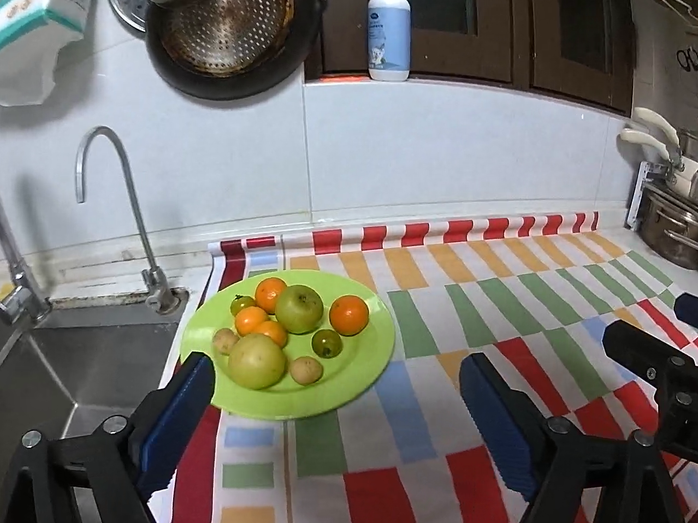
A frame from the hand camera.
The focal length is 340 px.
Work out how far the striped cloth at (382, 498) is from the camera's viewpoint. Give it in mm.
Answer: 198 millimeters.
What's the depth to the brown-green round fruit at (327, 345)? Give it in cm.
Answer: 31.0 centimeters.
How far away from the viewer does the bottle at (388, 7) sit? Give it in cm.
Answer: 35.4 centimeters.
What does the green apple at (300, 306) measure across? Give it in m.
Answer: 0.050 meters.
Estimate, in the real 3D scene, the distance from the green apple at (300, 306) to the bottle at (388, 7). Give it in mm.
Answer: 404 millimeters.
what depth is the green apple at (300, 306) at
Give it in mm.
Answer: 330 millimeters.
